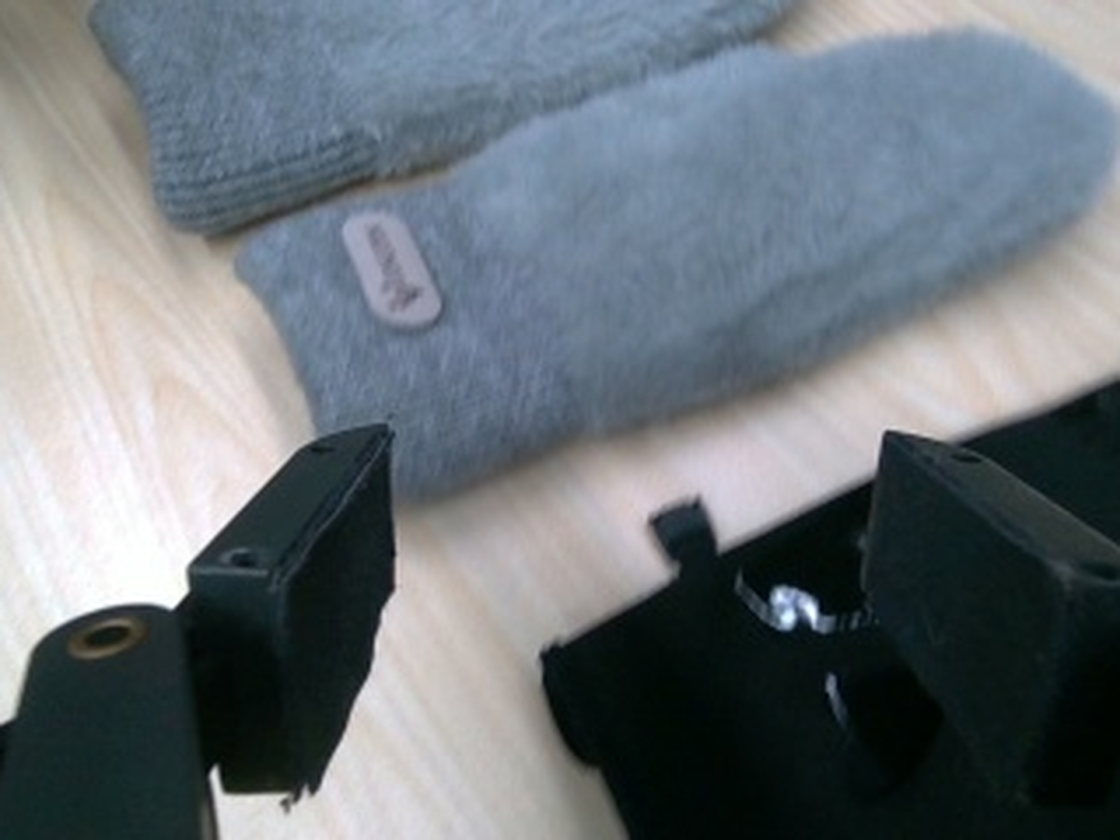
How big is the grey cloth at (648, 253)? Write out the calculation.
Actual size ≈ 21.3 cm
Endpoints: (302, 375), (1097, 95)
Apparent size = √((1097 − 302)² + (375 − 95)²) = 843 px
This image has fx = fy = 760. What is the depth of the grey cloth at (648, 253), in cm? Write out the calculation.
Depth = focal length × actual size ÷ apparent size = 760 × 21.3 ÷ 843 = 19.2 cm
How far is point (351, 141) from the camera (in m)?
0.215
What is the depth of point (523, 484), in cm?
19.1
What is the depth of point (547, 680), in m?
0.163
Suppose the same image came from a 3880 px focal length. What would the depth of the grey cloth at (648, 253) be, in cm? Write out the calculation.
Depth = focal length × actual size ÷ apparent size = 3880 × 21.3 ÷ 843 = 98.0 cm
